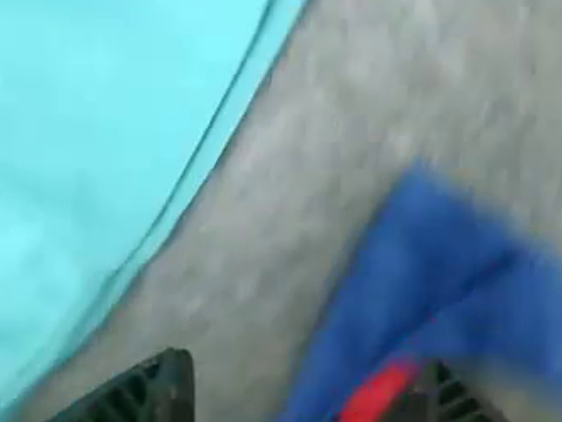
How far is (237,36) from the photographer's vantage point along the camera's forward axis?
0.712 ft

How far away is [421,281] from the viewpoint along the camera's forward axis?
0.770 feet

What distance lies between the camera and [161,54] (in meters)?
0.21

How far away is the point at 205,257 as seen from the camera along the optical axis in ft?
0.75

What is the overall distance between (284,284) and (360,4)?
0.284ft

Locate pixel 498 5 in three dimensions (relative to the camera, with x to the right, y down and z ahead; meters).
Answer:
(0.066, -0.062, 0.239)

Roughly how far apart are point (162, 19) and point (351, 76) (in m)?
0.06

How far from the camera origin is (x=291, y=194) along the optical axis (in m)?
0.23

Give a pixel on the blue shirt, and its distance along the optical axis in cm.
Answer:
(470, 302), 23.0 cm

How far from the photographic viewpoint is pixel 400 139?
239mm

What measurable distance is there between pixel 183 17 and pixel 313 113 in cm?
4.7

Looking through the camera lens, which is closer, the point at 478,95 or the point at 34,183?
the point at 34,183

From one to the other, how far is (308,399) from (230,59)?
0.10 meters

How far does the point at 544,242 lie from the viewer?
0.865 feet

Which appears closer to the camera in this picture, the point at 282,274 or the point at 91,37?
the point at 91,37

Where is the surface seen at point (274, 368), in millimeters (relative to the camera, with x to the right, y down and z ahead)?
(-2, 51, 243)

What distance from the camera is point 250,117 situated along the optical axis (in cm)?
22.3
